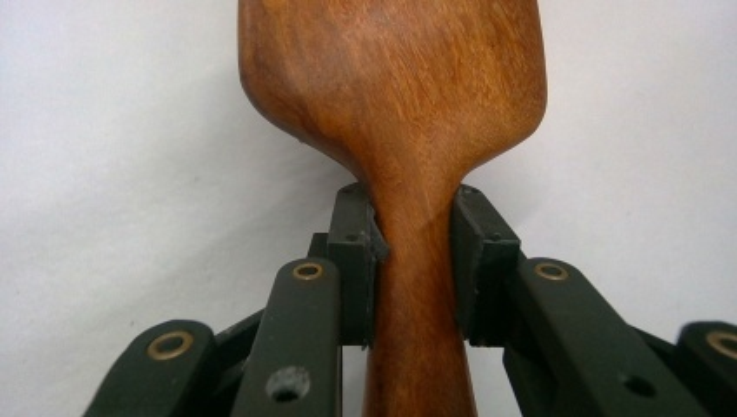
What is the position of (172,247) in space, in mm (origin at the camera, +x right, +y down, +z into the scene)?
(-68, 13, 130)

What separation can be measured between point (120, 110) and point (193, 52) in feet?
0.14

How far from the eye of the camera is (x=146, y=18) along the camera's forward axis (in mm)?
176

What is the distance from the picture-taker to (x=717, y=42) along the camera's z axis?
23.1 cm

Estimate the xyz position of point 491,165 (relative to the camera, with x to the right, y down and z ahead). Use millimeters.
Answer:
(54, -19, 166)

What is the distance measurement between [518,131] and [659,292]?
11.4 centimetres

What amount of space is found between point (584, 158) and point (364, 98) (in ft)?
0.45

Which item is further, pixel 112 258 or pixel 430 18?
pixel 112 258

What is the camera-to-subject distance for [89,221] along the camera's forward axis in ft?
0.43

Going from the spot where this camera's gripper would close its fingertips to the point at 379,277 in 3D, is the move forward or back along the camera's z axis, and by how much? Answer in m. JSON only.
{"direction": "back", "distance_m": 0.026}

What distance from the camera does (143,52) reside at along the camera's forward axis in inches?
6.55

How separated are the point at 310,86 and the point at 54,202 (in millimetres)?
113

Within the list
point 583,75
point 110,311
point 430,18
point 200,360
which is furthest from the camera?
point 583,75

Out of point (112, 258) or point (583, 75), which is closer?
point (112, 258)

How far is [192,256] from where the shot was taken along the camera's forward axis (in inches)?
5.11

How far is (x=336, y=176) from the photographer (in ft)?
0.50

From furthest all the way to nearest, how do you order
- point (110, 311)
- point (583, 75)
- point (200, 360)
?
point (583, 75) → point (110, 311) → point (200, 360)

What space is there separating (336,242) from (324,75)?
3.6 centimetres

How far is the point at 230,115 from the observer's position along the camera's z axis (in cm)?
15.8

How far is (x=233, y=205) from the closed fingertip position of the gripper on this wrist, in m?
0.07

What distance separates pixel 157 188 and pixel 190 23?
90 millimetres

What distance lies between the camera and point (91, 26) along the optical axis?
169mm

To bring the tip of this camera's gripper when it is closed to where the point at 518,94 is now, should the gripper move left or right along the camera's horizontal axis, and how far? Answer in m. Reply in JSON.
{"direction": "right", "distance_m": 0.025}

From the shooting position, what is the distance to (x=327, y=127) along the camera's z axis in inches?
3.29

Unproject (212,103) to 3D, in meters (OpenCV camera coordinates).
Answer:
(-0.066, -0.045, 0.160)

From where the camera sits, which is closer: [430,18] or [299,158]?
[430,18]

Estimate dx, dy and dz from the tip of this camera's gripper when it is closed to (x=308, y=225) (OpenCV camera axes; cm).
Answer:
(-3.2, 0.4, 2.9)
